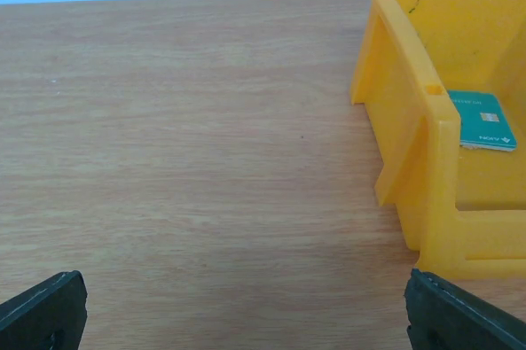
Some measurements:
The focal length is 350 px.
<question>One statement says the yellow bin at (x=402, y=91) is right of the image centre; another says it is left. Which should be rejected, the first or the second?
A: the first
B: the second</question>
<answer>B</answer>
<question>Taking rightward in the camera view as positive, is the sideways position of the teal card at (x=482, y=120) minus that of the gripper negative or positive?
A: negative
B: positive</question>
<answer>B</answer>
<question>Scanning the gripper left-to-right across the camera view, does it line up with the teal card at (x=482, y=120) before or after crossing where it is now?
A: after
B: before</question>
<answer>A</answer>
